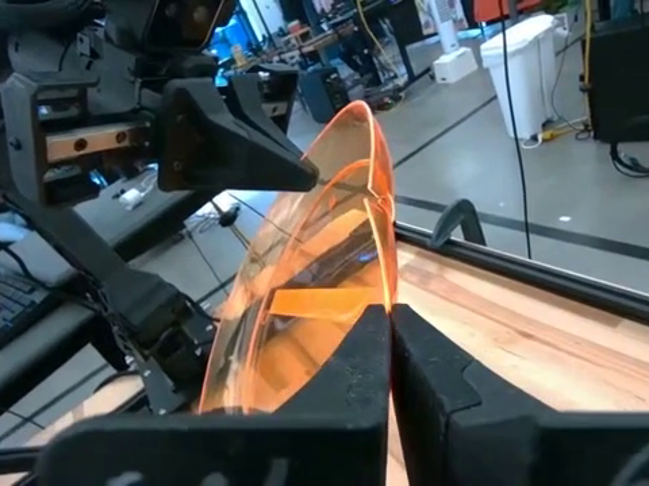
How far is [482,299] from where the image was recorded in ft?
1.706

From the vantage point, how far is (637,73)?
6.377ft

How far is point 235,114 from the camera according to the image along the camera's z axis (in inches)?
9.49

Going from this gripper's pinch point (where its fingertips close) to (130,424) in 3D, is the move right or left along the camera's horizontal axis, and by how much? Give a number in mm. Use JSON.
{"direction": "left", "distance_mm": 32}

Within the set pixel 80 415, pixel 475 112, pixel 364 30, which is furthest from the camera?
pixel 364 30

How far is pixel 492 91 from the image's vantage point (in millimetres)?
3813

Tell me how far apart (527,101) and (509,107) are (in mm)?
115

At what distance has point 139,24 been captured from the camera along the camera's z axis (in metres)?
0.226

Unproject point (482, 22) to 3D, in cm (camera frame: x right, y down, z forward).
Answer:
(181.7, -254.5, 494.7)

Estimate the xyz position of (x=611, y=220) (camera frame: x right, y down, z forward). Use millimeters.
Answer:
(1245, -96, 1822)

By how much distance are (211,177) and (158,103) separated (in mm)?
44

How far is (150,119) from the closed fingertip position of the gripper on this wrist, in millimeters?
174

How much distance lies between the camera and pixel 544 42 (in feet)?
8.551

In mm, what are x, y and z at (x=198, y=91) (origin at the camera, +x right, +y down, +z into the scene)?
(-62, -75, 220)

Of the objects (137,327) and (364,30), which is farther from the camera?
(364,30)

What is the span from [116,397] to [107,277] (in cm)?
23.9

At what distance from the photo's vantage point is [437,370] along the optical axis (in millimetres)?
70

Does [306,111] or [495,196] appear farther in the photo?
[306,111]

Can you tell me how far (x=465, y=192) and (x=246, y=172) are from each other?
250.3cm

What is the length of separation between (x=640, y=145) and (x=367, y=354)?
8.803 feet

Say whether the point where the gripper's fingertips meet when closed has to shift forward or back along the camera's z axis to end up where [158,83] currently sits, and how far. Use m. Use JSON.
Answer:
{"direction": "forward", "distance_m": 0.118}

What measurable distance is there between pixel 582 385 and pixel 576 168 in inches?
89.30

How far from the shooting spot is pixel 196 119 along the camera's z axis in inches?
8.86

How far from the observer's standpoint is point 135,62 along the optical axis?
0.722ft

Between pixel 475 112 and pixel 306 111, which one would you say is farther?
pixel 306 111

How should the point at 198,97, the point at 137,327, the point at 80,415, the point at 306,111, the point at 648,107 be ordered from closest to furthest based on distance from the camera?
the point at 198,97 → the point at 137,327 → the point at 80,415 → the point at 648,107 → the point at 306,111

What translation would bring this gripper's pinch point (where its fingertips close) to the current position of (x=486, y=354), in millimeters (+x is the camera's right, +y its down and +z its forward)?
(153, 98, 342)
